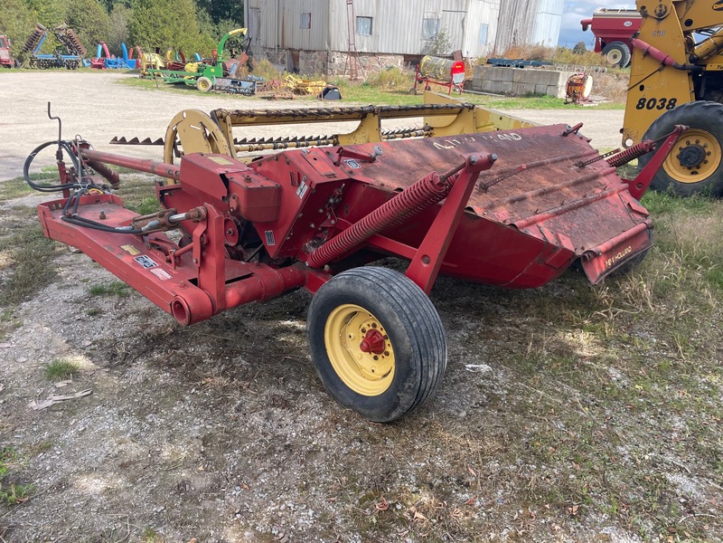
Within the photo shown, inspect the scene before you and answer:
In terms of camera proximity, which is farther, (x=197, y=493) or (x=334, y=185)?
(x=334, y=185)

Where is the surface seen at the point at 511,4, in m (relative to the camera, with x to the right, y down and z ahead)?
(7.73, -13.79, 28.70)

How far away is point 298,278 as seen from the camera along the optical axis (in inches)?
129

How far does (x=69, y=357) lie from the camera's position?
3.30 meters

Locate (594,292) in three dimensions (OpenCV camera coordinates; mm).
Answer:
(1758, 160, 4199)

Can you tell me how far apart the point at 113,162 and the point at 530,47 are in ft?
92.3

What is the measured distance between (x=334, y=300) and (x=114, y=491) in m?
1.25

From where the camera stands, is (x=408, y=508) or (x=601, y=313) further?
(x=601, y=313)

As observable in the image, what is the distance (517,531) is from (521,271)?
1361mm

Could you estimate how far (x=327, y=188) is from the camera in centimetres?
293

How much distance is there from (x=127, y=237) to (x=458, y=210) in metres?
2.13

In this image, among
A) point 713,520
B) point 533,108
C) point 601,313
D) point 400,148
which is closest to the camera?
point 713,520

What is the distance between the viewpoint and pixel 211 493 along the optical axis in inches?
91.4

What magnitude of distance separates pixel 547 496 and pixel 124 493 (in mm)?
1769

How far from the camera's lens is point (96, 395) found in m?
2.94

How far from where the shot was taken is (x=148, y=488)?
2340mm

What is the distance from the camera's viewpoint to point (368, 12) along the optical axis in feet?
79.7

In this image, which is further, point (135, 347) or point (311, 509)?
point (135, 347)

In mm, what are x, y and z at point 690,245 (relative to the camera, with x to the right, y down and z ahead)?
(2875, -225, 4863)

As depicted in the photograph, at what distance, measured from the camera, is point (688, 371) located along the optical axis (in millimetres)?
3297

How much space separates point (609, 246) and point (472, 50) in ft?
86.1

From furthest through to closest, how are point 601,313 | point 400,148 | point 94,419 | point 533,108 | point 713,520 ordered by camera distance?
point 533,108, point 601,313, point 400,148, point 94,419, point 713,520

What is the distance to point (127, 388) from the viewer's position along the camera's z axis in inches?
118
